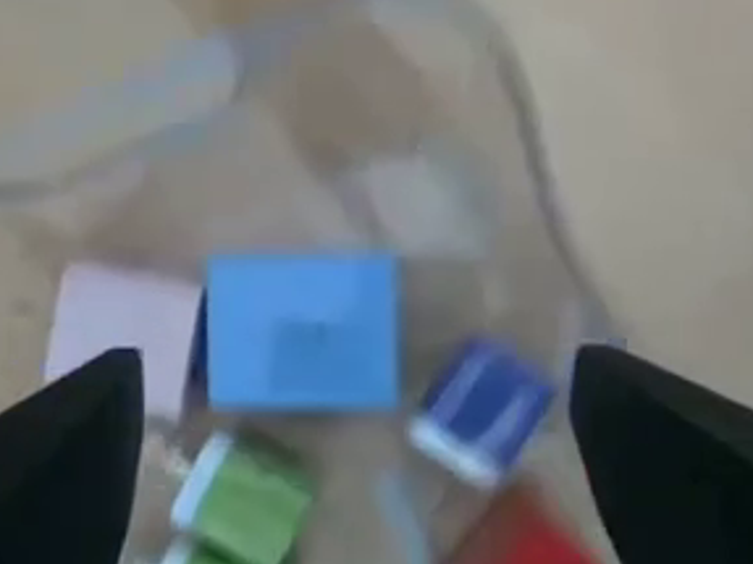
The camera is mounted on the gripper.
**From the camera's view, which way should the bluish block at 491,392 not be slid if it is meant to get closer to the blue block at 300,308 sideways: right or left?
[A] left [B] right**
B

**If a laser pointer held at the blue block at 300,308 put its dot on the bluish block at 491,392, in which direction across the image was it shining, left or right?
[A] right [B] left**
A

